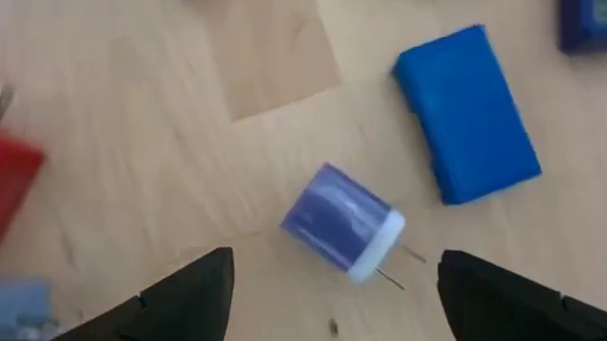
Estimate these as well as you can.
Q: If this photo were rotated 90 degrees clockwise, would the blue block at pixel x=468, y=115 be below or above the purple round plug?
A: Below
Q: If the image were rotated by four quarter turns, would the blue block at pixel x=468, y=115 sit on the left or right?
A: Right
